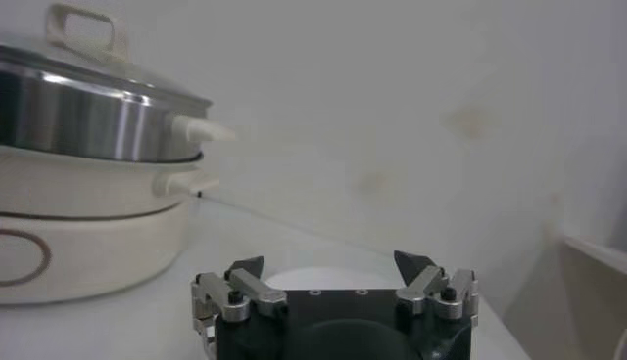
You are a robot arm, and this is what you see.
1. Estimate how far from the lens pixel [217, 67] is. Answer in meters. Format: JSON
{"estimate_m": 0.700}
2. Estimate how far from the lens pixel [179, 263] is. Answer in meters. Format: JSON
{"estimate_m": 0.439}
3. Estimate how far from the lens pixel [156, 157] is. Answer in meters. Format: JSON
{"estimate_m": 0.320}
4. Estimate how far from the lens pixel [310, 118] is. Answer in meters. Format: JSON
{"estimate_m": 0.680}
5. Estimate how far from the lens pixel [565, 290] is. Answer in meters. Format: JSON
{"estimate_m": 0.664}
6. Estimate how far from the lens pixel [390, 73] is. Answer in meters. Format: JSON
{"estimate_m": 0.650}
7. How far away does pixel [138, 320] sit from the point where this was shot, in meters? Format: JSON
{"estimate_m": 0.317}
8. distance from pixel [217, 67] to pixel [179, 263], in meters? Format: JSON
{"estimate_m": 0.448}
